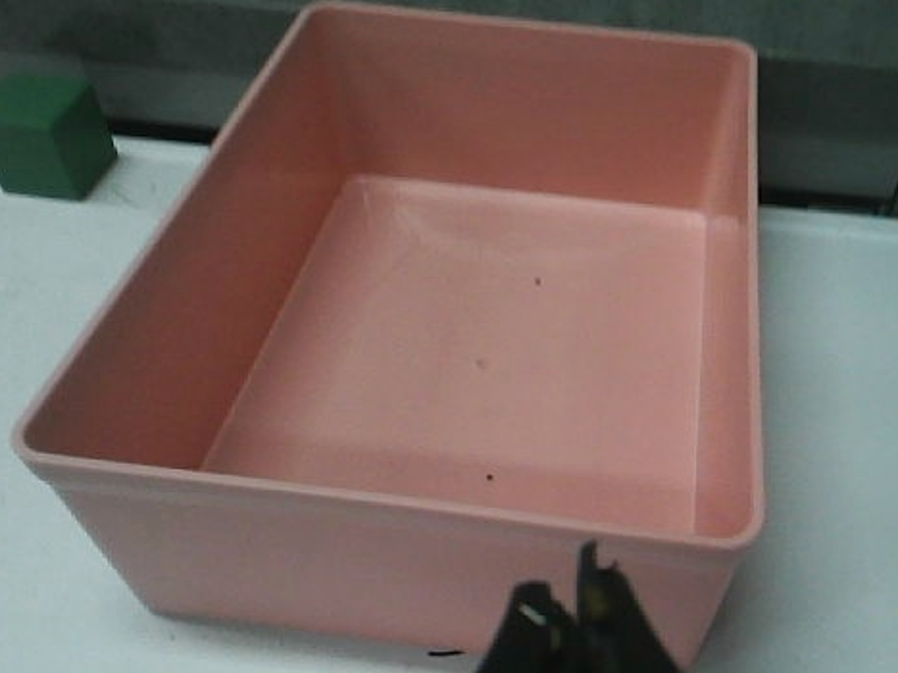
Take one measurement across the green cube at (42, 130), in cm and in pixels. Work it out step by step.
Physical span ≈ 7.6 cm
Endpoints: (18, 74), (73, 199)
Span in pixels = √((73 − 18)² + (199 − 74)²) = 137 px
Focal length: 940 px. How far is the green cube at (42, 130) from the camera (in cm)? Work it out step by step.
Depth = focal length × physical span / span in pixels = 940 × 7.6 / 137 = 52.1 cm
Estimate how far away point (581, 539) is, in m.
0.287
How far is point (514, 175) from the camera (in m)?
0.556
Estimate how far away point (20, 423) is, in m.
0.304
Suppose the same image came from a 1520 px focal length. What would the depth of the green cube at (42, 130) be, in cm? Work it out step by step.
Depth = focal length × physical span / span in pixels = 1520 × 7.6 / 137 = 84.3 cm
